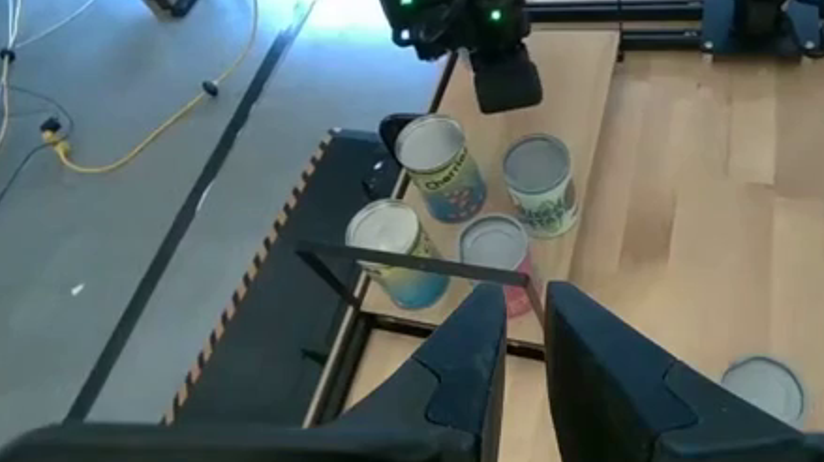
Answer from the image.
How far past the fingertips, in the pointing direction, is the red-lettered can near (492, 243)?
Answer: about 0.384 metres
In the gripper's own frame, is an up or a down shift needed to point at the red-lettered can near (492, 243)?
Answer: down
